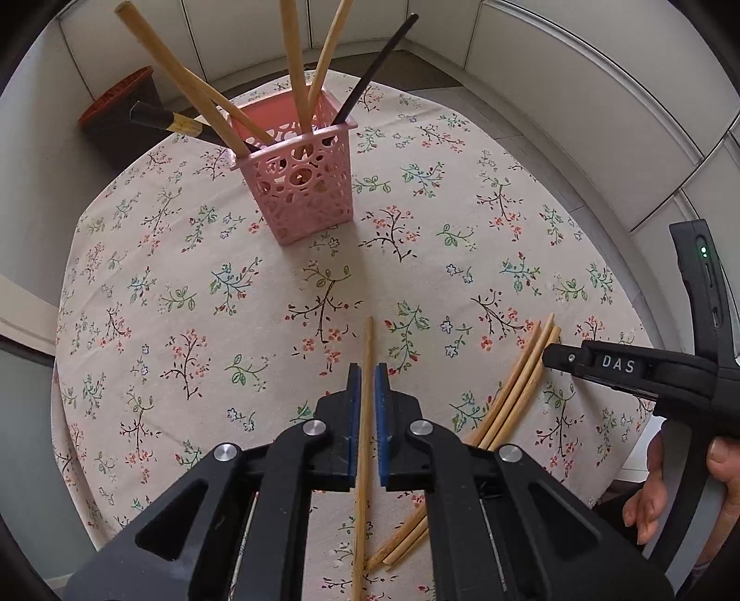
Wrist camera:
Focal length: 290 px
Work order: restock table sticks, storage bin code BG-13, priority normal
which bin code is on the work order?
BG-13

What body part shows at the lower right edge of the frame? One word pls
Hand

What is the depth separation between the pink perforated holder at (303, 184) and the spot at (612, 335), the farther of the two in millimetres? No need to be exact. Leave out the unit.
33

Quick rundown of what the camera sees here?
A black gripper is reaching over a table covered with a pale floral cloth, its jaws on either side of a thin wooden stick. More sticks lie to the right, and a pink perforated basket at the back holds several others. A hand is gripping a black and grey device marked DAS on the right.

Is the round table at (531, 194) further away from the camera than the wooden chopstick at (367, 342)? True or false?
True

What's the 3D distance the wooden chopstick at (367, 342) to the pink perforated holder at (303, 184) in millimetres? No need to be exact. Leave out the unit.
119

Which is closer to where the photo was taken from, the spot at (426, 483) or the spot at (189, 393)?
spot at (426, 483)

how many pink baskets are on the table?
Just one

